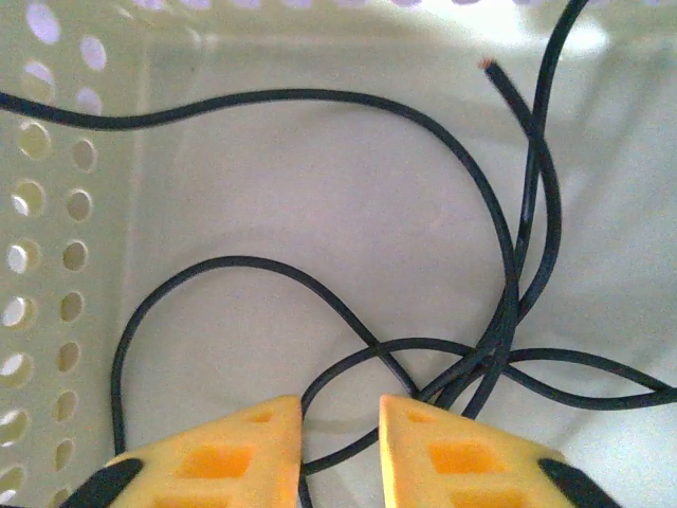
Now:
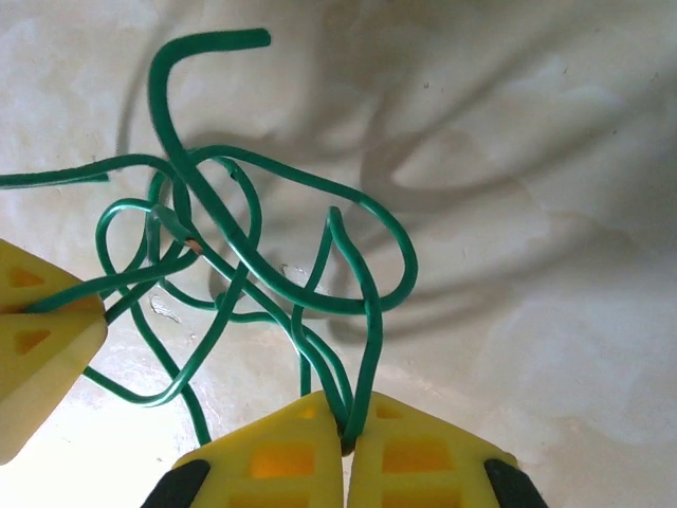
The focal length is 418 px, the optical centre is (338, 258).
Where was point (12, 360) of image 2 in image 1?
out of view
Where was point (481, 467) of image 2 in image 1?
on the gripper
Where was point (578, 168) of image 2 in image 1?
out of view
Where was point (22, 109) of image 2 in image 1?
out of view
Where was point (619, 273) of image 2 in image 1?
out of view
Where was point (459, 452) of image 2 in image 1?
on the gripper
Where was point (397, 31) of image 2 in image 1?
out of view
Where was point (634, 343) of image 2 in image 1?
out of view
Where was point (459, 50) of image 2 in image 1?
out of view
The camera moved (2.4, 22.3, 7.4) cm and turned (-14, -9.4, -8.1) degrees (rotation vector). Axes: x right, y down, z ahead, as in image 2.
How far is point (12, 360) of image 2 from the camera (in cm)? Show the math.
Same point in image 1: out of view, so can't triangulate
Estimated depth: about 7.8 cm
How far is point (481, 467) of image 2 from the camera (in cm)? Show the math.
Same point in image 1: it moves with the camera, so can't triangulate
Estimated depth: about 6.2 cm
